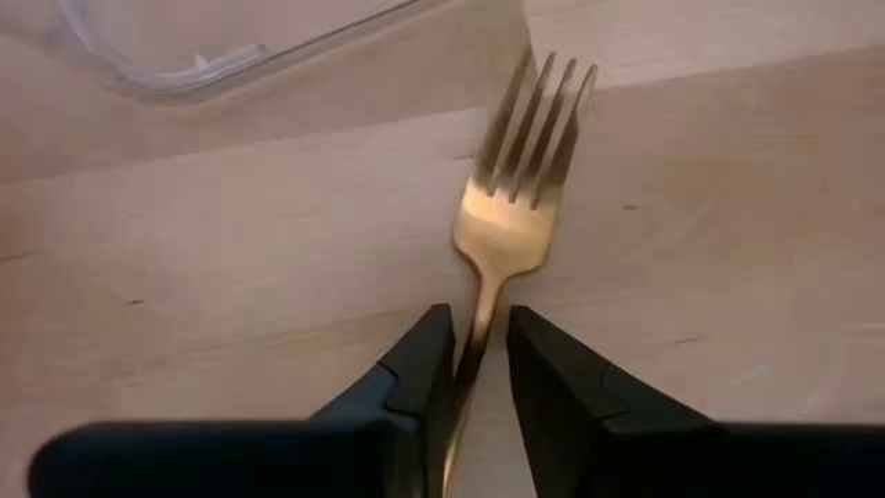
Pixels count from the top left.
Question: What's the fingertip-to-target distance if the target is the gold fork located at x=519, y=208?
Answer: Approximately 3.0 cm.

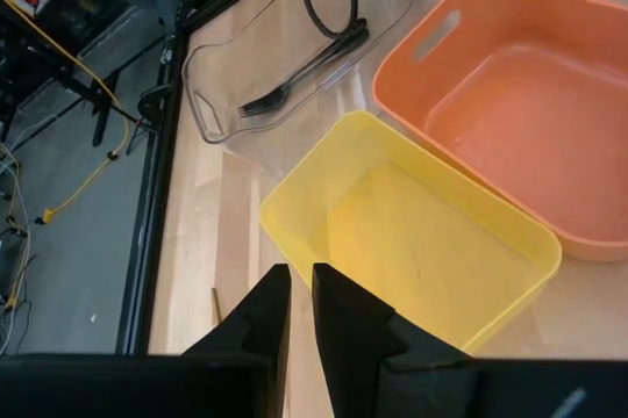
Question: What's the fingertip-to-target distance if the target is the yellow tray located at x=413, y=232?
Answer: Approximately 23.0 cm.

